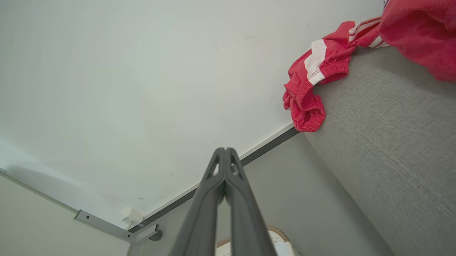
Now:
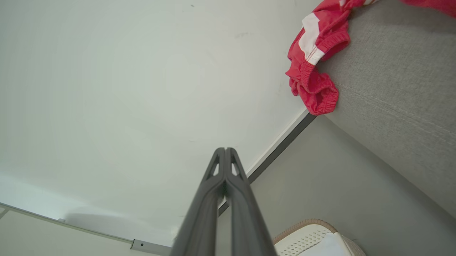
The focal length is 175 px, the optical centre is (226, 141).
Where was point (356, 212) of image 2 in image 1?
[307, 229]
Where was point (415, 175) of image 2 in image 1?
[370, 203]
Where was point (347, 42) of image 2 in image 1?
[345, 74]
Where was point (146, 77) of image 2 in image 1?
[144, 45]
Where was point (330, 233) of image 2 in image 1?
[281, 242]
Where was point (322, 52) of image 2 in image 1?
[323, 76]
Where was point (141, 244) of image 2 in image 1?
[87, 216]
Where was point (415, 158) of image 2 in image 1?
[375, 187]
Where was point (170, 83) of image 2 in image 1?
[168, 59]
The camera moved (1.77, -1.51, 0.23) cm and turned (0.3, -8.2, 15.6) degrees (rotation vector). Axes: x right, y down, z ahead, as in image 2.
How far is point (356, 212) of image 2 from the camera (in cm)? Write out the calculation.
Match in image 1: (307, 229)
Lens distortion: small
With the camera's turn undone = (307, 229) rotated by (-0.3, 8.2, -15.6) degrees = (364, 207)
Disparity in x = 364 − 356 = 8 px, too small to triangulate
Estimated depth ≈ 45.9 cm
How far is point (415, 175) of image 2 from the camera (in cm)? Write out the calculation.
Match in image 1: (370, 203)
Lens distortion: too large to triangulate
Estimated depth ≈ 20.2 cm
